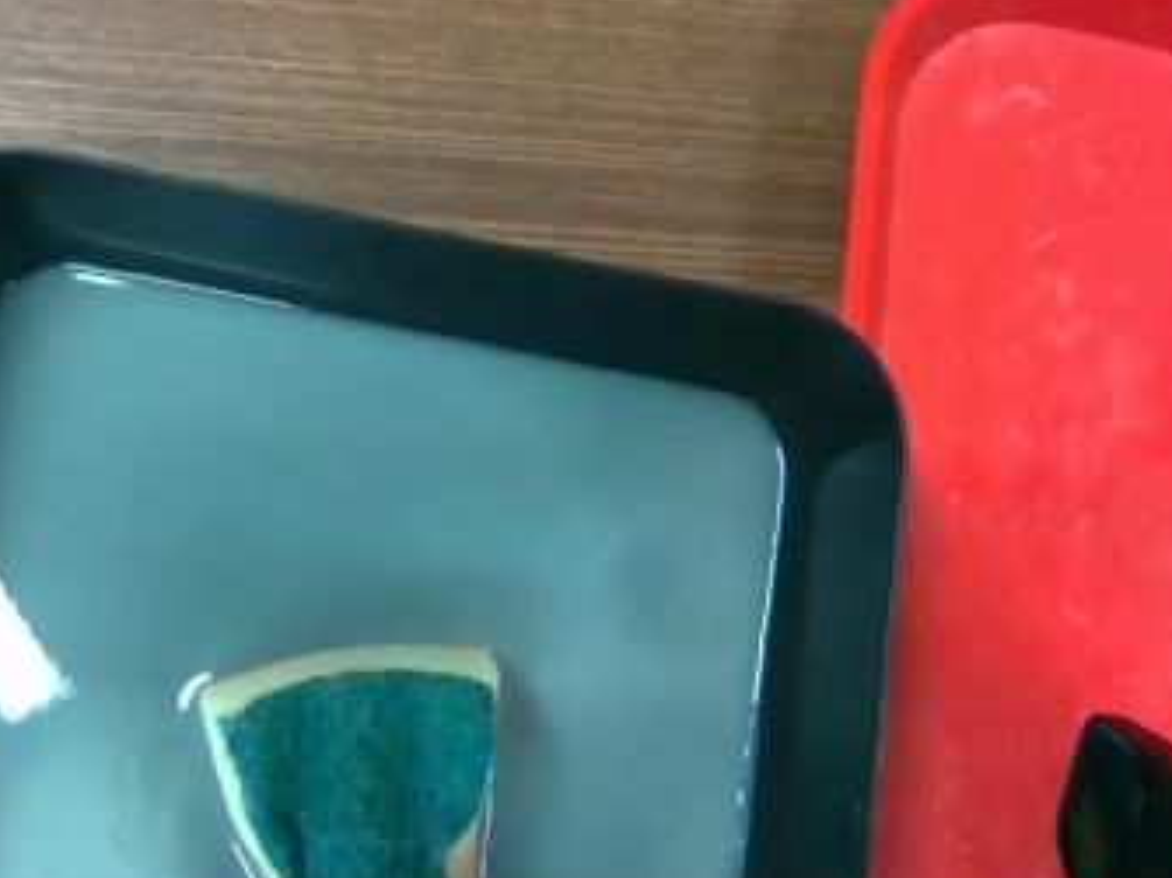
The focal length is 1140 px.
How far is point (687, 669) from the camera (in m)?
0.231
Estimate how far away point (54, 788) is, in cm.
21.5
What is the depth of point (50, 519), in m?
0.226
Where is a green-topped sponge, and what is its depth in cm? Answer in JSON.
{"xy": [351, 729], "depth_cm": 19.4}
